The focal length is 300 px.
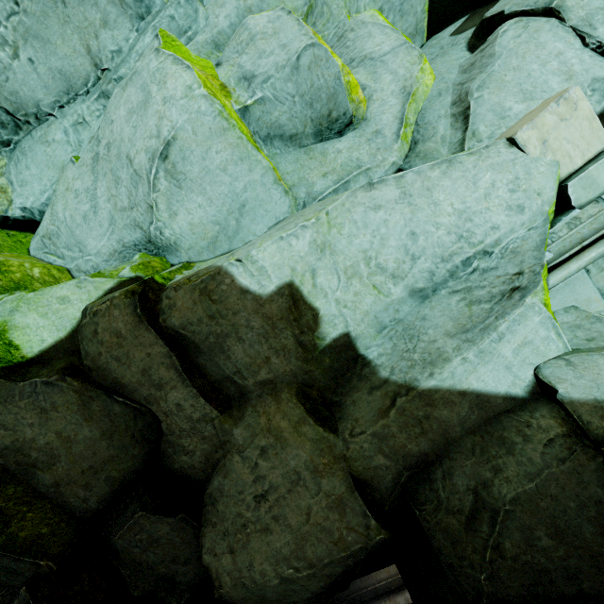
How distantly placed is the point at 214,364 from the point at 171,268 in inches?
54.0

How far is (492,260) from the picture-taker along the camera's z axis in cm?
224

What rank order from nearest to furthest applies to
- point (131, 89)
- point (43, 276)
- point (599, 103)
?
point (599, 103)
point (131, 89)
point (43, 276)

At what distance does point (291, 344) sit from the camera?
238 centimetres

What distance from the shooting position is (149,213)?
10.3 ft

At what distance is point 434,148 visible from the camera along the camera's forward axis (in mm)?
3164

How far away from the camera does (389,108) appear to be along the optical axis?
11.4 feet

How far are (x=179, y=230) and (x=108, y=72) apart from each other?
2.83m

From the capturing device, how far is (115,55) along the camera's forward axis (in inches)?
159

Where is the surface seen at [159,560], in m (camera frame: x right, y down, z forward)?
(-1.24, 2.23, 2.61)

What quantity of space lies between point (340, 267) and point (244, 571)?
2.47 meters

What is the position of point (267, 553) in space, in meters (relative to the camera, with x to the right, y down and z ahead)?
(-0.26, 1.90, 2.28)

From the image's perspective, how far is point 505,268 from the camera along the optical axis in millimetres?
2166

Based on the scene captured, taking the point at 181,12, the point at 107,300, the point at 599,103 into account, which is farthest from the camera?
the point at 181,12

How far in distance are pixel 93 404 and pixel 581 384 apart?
3.34 m

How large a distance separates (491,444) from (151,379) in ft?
8.06

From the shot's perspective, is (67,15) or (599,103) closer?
(599,103)

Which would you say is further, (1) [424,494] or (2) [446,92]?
(2) [446,92]

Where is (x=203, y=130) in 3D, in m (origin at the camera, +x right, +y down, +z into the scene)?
(-0.94, -1.63, 2.87)

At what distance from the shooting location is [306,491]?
221cm

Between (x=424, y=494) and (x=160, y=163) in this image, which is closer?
(x=424, y=494)

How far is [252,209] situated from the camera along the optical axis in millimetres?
3371

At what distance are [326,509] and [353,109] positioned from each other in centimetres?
382
